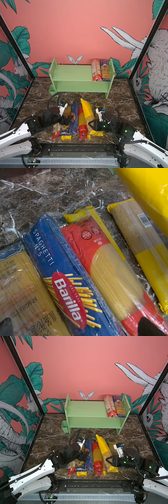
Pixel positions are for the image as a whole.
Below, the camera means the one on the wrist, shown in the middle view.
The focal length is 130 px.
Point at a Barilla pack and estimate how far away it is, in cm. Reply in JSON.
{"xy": [73, 291], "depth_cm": 18.8}
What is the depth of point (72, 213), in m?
0.337
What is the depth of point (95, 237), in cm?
24.3
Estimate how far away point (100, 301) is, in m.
0.184
